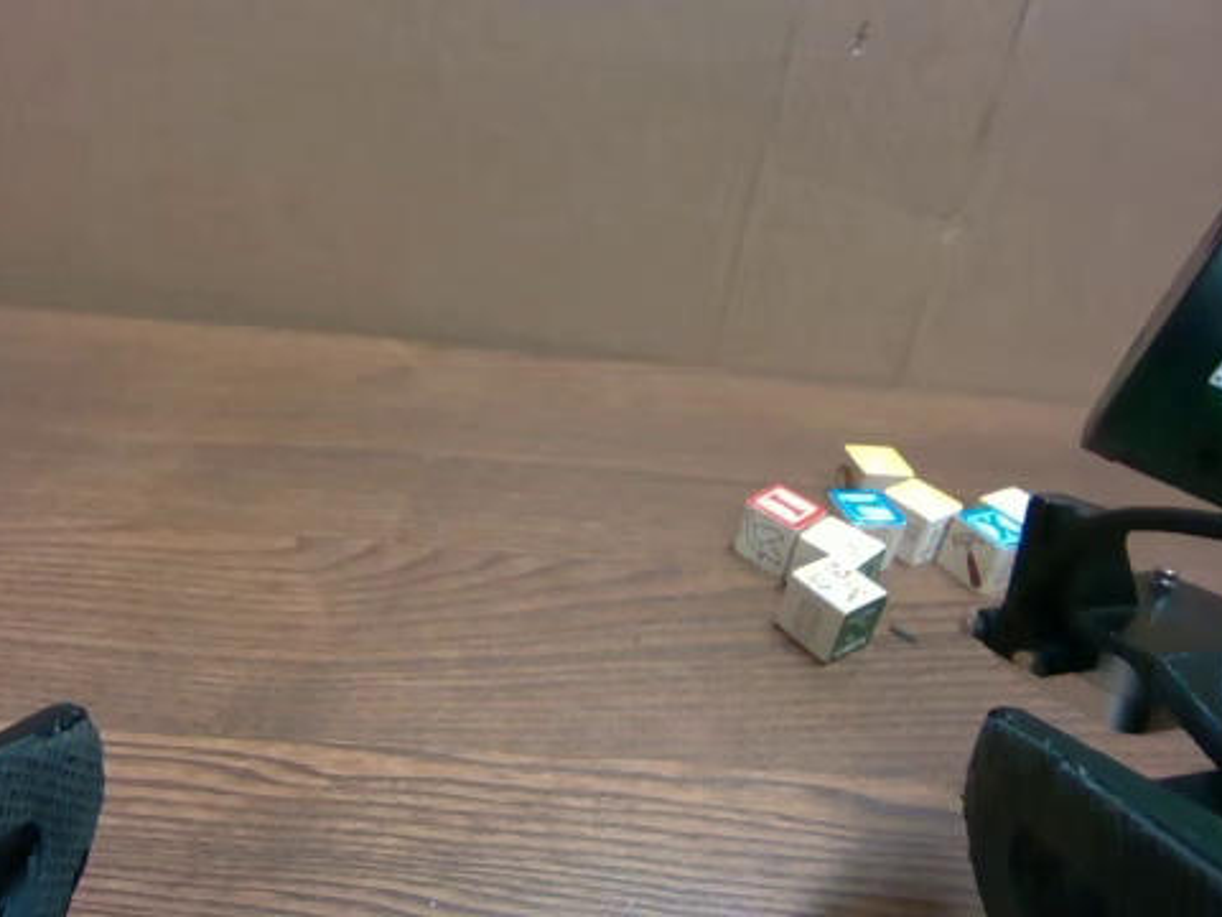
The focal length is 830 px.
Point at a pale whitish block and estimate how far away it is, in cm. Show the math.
Location: (833, 602)
Endpoints: (786, 580), (869, 636)
Apparent size = √((869 − 786)² + (636 − 580)²) = 100 px
Physical size ≈ 4.3 cm
Depth = focal length × physical size ÷ apparent size = 830 × 4.3 ÷ 100 = 35.7 cm
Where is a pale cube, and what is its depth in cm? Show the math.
Location: (782, 510)
Endpoints: (751, 559), (796, 494)
Apparent size = √((796 − 751)² + (559 − 494)²) = 79 px
Physical size ≈ 3.9 cm
Depth = focal length × physical size ÷ apparent size = 830 × 3.9 ÷ 79 = 41.0 cm
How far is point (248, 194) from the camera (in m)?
0.584
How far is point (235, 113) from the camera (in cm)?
55.7
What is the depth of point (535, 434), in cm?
51.4
